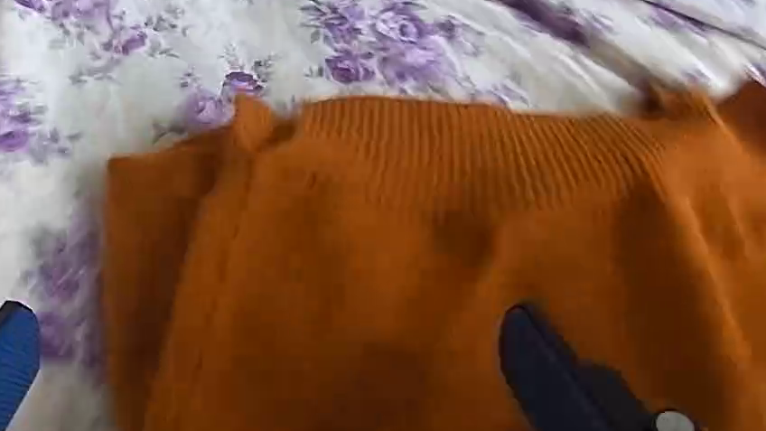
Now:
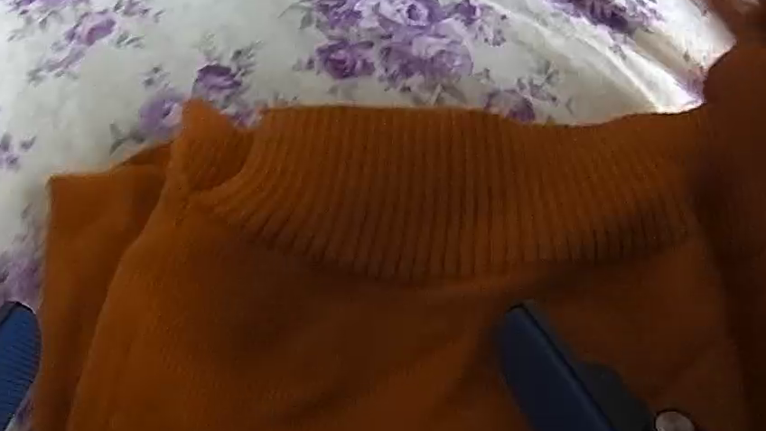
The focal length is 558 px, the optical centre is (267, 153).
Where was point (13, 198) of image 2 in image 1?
[65, 182]
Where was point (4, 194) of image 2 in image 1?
[57, 179]
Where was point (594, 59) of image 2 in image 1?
[557, 66]
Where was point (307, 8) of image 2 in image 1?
[315, 26]
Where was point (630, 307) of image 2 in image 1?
[599, 245]
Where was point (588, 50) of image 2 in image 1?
[551, 59]
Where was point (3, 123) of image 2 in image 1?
[50, 118]
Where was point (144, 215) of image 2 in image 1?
[201, 182]
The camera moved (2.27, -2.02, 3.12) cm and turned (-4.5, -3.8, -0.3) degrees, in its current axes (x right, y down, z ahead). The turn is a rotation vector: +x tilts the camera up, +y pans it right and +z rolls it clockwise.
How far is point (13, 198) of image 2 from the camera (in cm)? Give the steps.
In image 1: (65, 182)
Lens distortion: too large to triangulate
Depth by eye ≈ 16.8 cm
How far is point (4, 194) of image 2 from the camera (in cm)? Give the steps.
In image 1: (57, 179)
Lens distortion: too large to triangulate
Depth by eye ≈ 16.8 cm
